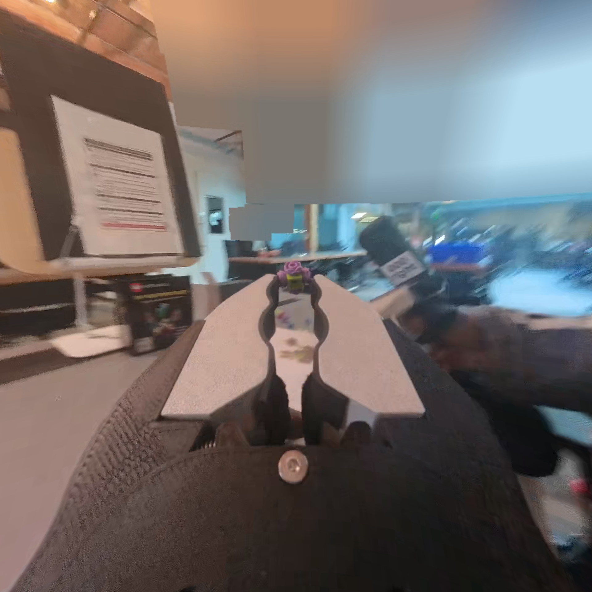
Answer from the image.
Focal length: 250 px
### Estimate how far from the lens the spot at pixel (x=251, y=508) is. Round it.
I'd estimate 0.04m.

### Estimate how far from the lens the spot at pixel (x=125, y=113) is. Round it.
I'd estimate 0.53m.

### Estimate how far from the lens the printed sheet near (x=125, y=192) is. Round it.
I'd estimate 0.51m.

